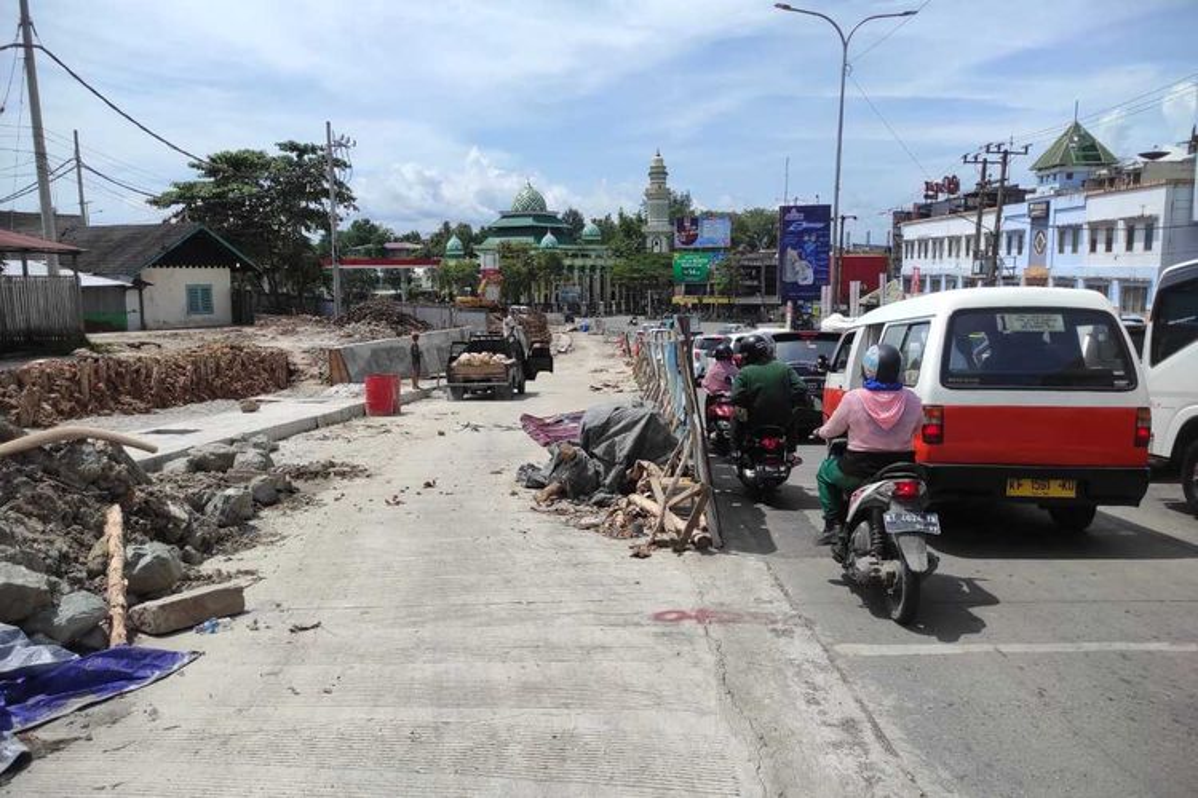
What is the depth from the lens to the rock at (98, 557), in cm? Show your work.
Edges: (100, 537), (95, 575)
True size across the view ~ 27.5 cm
Size in pixels = sqrt((100 - 95)**2 + (575 - 537)**2) = 38 px
Focal length ~ 900 px
Distance from the camera = focal length * true size / size in pixels = 900 * 27.5 / 38 = 651.3 cm
